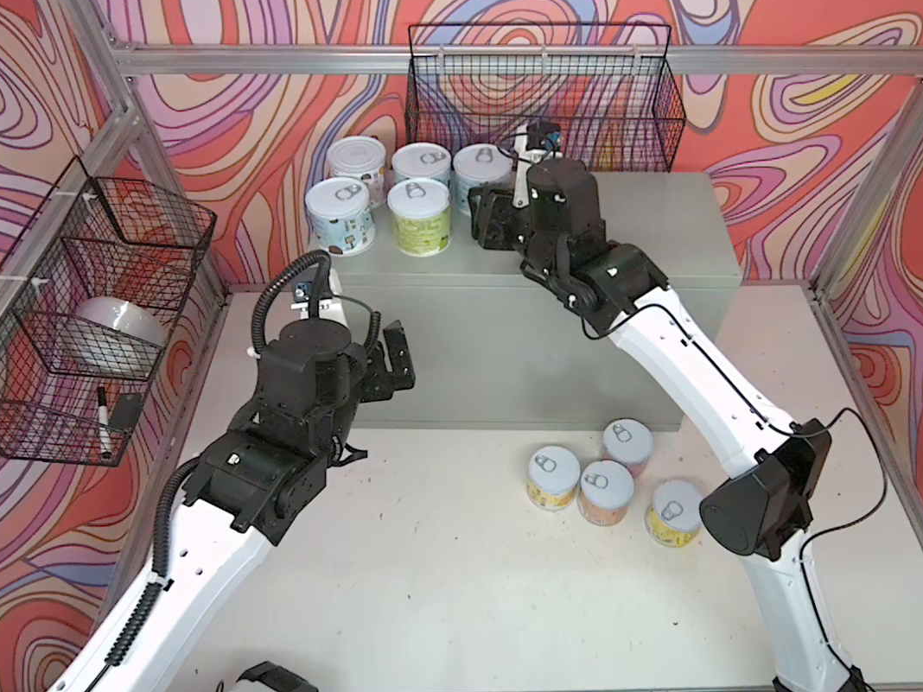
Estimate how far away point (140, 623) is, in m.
0.414
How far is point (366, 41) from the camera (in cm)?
92.7
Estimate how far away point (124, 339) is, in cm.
71.7
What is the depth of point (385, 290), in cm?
80.1
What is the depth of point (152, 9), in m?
0.872
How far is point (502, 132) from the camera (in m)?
1.043
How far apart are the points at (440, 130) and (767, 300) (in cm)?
72.0
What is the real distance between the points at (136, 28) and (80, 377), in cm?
49.8
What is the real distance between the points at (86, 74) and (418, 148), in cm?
48.6
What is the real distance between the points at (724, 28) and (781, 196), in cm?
34.1
